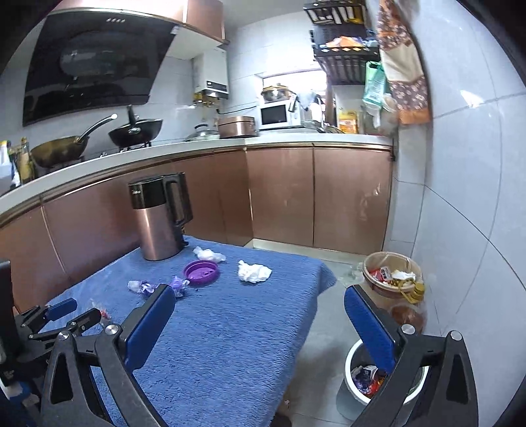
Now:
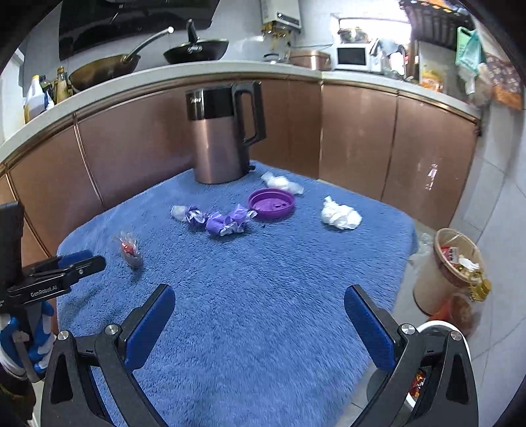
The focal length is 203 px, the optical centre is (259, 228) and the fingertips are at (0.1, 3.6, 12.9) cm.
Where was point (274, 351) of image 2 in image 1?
[211, 369]
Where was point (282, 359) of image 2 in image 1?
[217, 373]
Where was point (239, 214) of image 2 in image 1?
[177, 283]
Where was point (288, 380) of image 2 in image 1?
[223, 385]
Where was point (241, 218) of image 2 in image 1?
[179, 286]
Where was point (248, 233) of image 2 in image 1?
[185, 297]
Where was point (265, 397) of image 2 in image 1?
[210, 397]
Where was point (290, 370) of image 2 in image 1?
[223, 378]
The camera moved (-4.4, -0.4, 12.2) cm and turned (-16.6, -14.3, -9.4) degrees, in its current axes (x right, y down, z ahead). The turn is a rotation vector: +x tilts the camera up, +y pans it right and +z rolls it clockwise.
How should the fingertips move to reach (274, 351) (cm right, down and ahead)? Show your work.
Same point in image 1: (211, 369)
Lens distortion: too large to triangulate
Depth ≈ 17.3 cm
Right of the camera ≈ 1.5 cm
Down from the camera ≈ 12.2 cm
Offset = (right, down, depth) - fingertips = (1.5, 12.2, 17.3) - (0.1, 3.6, 12.9) = (1.4, 8.6, 4.4) cm
Would the fingertips close on that exact spot? no
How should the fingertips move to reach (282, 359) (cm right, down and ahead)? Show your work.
Same point in image 1: (217, 373)
Lens distortion: too large to triangulate
Depth ≈ 16.5 cm
Right of the camera ≈ 2.3 cm
Down from the camera ≈ 12.7 cm
Offset = (right, down, depth) - fingertips = (2.3, 12.7, 16.5) - (0.1, 3.6, 12.9) = (2.2, 9.1, 3.6) cm
Would the fingertips close on that exact spot? no
